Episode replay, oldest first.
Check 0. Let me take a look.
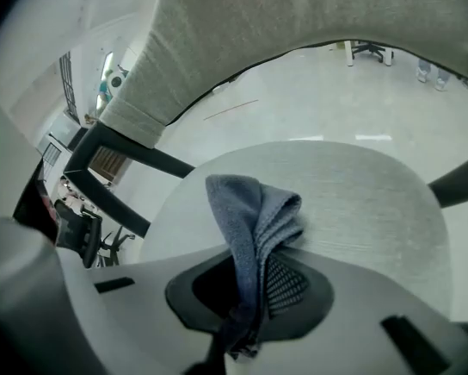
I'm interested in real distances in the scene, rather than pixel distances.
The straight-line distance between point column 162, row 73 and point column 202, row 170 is 19 cm.
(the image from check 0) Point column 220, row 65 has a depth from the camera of 16 cm.
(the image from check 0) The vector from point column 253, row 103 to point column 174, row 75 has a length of 139 cm.
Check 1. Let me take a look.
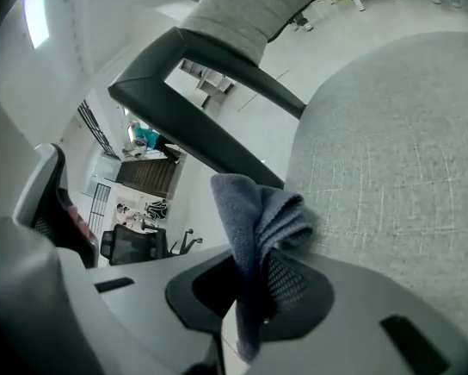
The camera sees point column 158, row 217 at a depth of 242 cm.
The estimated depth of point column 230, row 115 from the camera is 203 cm.
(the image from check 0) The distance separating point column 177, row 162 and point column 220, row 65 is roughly 21 cm.
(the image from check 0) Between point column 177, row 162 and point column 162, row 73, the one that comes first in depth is point column 162, row 73.
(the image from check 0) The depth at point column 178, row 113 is 22 cm.
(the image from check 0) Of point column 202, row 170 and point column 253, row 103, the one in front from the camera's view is point column 202, row 170.
